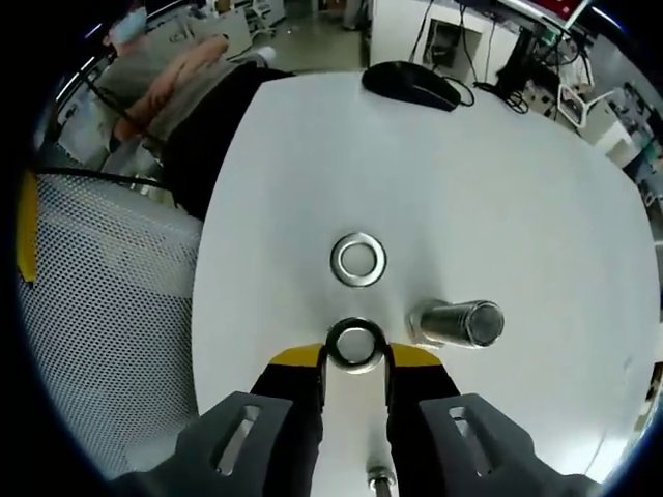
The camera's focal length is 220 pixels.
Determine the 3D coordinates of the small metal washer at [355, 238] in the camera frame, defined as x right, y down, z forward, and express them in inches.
[0.2, -0.3, 5.8]
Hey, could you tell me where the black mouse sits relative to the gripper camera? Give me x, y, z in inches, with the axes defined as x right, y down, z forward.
[2.4, -6.8, 6.8]
